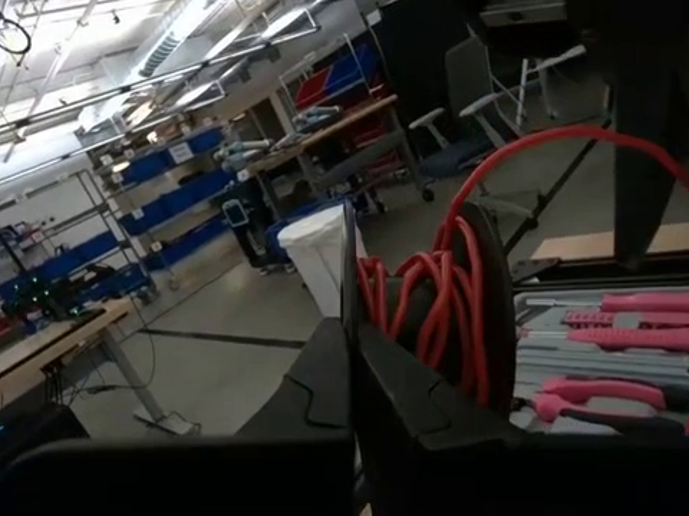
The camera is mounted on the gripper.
(1) From the camera's viewpoint, is the surface at (325, 122) closer in than the surface at (33, 351)?
Solution: No
(2) Would you say the surface at (66, 303) is behind the surface at (218, 330), depth-wise, from the camera's view?
Solution: No
(3) From the camera, how far is the surface at (101, 416), in centimetres? Number only.
Solution: 294
(4) The surface at (272, 344) and the surface at (81, 91): which is further from the camera?
Solution: surface at (81, 91)
(5) How long would a straight line from the surface at (325, 122) to the surface at (33, 351) be, in centimetres? Number only.
Solution: 258
